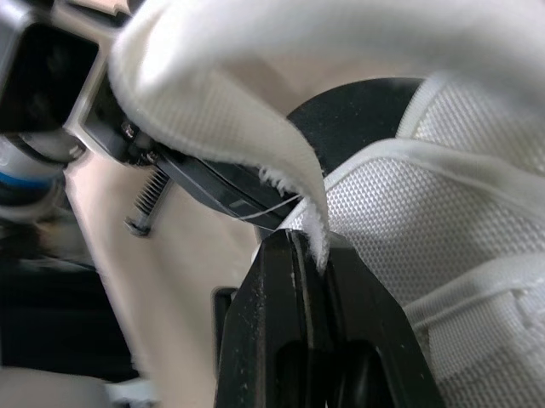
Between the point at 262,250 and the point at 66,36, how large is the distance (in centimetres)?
10.5

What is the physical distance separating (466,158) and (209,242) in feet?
0.535

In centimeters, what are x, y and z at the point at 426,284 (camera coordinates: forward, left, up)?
(8.2, -3.8, -1.9)

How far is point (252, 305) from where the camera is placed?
0.062 m

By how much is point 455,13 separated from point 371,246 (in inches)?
2.52

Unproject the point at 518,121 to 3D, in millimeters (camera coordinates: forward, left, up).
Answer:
(76, -57, 20)

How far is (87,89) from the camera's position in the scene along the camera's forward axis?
131 millimetres

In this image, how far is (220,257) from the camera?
20.4cm

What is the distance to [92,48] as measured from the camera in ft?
0.411

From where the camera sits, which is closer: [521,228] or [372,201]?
[521,228]

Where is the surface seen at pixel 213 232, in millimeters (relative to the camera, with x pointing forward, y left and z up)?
(211, 38, -16)

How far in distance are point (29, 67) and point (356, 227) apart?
0.383 feet

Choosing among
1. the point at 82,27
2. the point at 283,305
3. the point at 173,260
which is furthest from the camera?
the point at 173,260

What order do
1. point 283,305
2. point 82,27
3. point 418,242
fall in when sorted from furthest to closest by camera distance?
1. point 82,27
2. point 418,242
3. point 283,305

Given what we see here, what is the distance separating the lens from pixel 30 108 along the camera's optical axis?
11.6cm

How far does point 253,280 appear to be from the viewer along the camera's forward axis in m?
0.066

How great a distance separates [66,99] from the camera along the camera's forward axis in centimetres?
12.7

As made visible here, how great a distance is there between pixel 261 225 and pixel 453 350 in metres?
0.064

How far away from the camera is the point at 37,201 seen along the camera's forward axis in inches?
9.71

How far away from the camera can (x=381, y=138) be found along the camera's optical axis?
0.095 metres

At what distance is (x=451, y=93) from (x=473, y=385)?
0.067m

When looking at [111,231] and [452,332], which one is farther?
[111,231]

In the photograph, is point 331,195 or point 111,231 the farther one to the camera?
point 111,231
